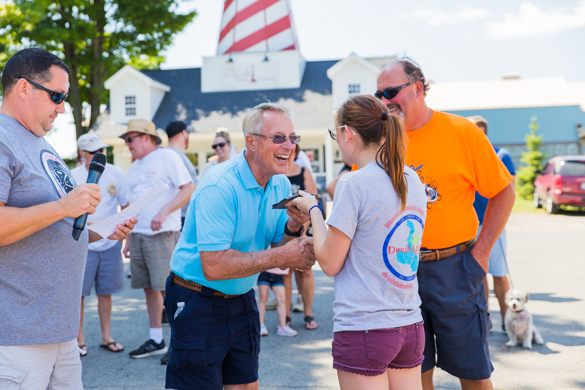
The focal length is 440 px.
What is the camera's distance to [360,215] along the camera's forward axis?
6.59 ft

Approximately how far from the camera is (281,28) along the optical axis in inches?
898

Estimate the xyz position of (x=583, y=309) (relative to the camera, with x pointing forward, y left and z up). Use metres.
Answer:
(5.63, -3.69, -1.45)

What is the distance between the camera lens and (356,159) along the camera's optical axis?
2.20 m

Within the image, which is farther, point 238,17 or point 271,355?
point 238,17

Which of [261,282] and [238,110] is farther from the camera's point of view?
[238,110]

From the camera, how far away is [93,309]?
20.3 ft

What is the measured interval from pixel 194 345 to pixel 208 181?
872mm

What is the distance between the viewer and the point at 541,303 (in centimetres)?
598

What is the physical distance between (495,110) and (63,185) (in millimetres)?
35699

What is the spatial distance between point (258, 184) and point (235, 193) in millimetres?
210

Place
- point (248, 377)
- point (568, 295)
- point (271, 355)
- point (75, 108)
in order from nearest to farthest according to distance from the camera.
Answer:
point (248, 377)
point (271, 355)
point (568, 295)
point (75, 108)

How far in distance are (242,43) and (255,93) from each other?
282cm

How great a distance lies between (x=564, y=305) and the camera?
5832mm

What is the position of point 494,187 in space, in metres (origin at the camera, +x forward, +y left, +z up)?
(2.78, -1.26, 0.05)

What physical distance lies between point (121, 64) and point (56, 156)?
80.6 ft

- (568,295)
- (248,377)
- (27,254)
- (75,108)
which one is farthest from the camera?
(75,108)

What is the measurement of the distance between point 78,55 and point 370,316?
969 inches

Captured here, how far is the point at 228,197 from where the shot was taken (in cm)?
226

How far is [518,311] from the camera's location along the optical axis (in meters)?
4.55

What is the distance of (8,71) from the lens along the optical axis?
1.99m

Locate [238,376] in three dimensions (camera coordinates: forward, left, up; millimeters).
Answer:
(2500, 303, -1019)

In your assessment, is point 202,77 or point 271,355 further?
point 202,77
